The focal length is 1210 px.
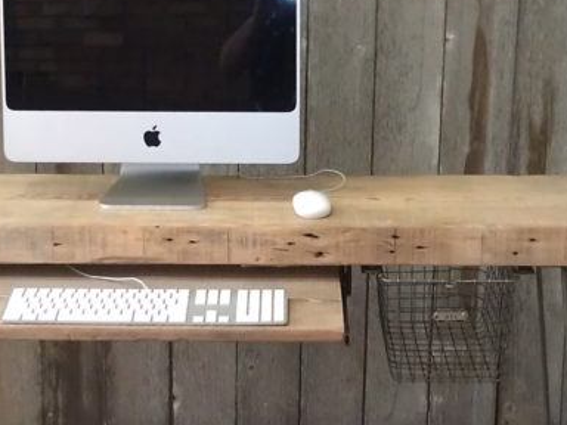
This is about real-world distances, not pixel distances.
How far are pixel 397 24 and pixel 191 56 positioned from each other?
562 millimetres

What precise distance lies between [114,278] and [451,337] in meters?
0.79

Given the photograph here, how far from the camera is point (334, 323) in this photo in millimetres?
1801

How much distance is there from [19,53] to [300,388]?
3.25ft

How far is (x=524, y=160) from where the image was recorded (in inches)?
97.4

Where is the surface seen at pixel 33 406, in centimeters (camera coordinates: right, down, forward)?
(-54, 42, 260)

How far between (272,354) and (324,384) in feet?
0.43

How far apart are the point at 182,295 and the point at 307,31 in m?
0.77

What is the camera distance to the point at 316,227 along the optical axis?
1.91m

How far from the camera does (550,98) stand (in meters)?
2.45

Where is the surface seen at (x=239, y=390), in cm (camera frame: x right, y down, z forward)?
(-9, 38, 260)

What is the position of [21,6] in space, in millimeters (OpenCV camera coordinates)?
(-434, -341, 2000)

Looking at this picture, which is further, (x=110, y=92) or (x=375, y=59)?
(x=375, y=59)

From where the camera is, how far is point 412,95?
2.44m

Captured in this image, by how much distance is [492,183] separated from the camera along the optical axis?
7.21 ft

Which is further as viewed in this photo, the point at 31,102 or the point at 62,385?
the point at 62,385

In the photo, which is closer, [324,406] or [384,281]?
[384,281]

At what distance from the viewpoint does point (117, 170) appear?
2497 millimetres

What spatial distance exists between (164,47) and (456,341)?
35.1 inches

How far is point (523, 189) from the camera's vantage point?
215 centimetres

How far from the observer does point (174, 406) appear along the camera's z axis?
261cm
